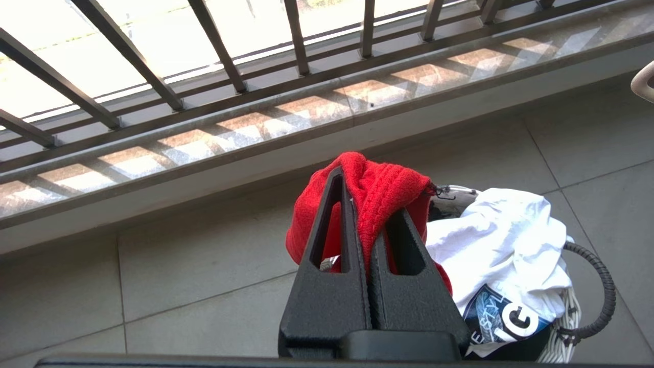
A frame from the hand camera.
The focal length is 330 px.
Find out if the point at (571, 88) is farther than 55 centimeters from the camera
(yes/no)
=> yes
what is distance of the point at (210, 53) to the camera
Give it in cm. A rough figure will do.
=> 58
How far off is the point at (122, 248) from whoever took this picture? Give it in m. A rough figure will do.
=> 0.89
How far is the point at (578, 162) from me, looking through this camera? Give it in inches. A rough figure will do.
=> 35
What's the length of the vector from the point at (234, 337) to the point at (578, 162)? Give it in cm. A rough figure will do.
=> 102
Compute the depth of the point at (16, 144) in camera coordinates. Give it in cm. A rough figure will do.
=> 63
